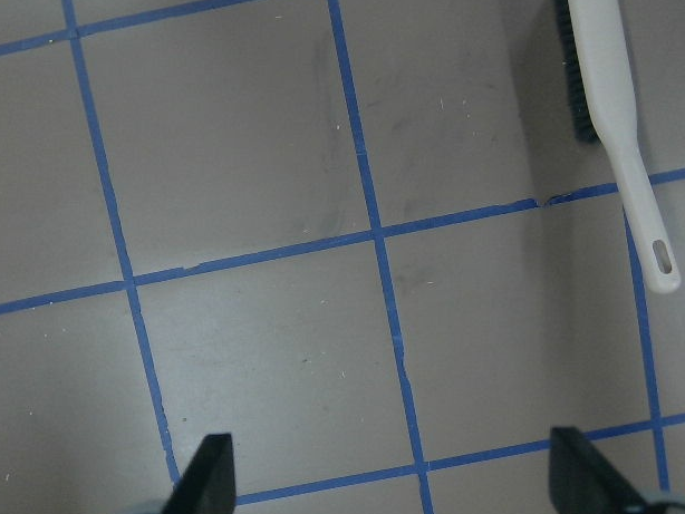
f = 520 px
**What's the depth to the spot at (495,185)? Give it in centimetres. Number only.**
48.7

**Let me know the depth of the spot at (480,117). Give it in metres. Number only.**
0.481

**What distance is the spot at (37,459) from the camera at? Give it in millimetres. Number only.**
520

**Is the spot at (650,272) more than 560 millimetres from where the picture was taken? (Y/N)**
N

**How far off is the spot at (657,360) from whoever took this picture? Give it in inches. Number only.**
19.7

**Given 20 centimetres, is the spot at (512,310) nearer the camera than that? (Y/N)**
N

